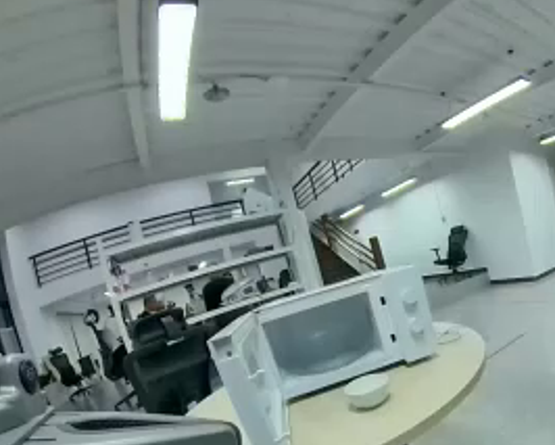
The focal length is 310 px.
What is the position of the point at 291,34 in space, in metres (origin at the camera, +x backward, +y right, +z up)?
(-2.578, 0.010, 1.484)

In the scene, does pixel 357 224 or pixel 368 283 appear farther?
pixel 357 224

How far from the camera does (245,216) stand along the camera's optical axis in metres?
3.656

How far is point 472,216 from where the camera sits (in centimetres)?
504.1

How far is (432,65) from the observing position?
3.109 metres

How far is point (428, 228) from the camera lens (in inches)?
222.28

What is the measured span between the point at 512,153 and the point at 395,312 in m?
5.285

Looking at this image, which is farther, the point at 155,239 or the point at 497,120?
the point at 497,120

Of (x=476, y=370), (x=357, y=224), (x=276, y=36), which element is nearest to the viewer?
(x=476, y=370)

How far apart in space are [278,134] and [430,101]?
77.90 inches

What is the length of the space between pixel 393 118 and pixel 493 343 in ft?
10.658

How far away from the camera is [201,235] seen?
368.4 centimetres

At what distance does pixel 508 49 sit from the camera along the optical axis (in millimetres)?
2721

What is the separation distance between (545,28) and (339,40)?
6.599ft

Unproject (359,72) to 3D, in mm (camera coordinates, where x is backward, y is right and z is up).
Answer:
(-3062, 687, 1482)

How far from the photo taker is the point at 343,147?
15.419 ft

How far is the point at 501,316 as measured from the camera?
2934 millimetres

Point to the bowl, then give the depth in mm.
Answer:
(372,391), 563 mm
